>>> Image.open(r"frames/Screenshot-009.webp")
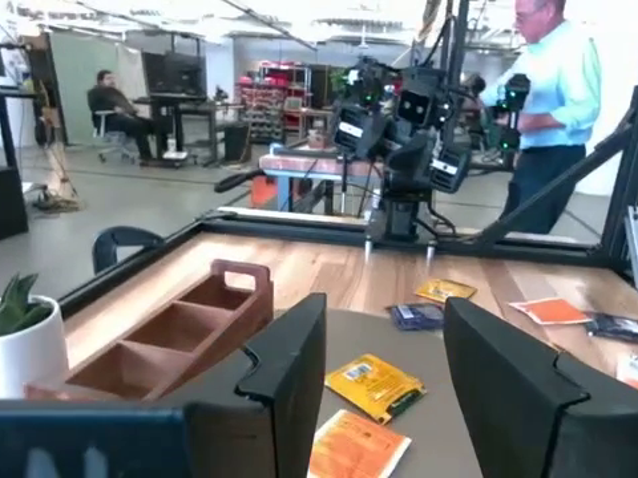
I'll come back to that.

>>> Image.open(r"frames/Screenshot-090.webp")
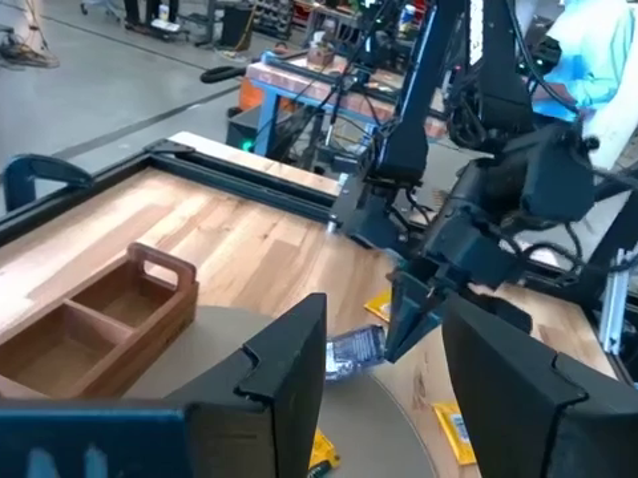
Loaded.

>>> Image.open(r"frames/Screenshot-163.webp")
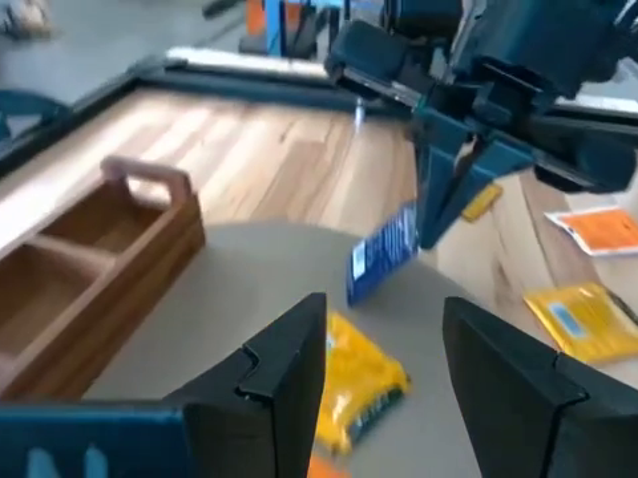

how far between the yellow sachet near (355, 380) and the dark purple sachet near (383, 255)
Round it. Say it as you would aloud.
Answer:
Eight centimetres.
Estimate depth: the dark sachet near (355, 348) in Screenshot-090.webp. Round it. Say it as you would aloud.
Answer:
Forty centimetres.
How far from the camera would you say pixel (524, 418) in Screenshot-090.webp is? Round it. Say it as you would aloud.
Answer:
Seven centimetres.
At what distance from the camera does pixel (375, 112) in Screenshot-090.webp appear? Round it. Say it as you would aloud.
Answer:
One hundred seventy-three centimetres.
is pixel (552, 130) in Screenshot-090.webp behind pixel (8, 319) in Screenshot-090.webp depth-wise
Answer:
No.
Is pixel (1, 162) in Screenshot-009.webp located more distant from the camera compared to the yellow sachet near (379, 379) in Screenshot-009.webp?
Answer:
Yes.
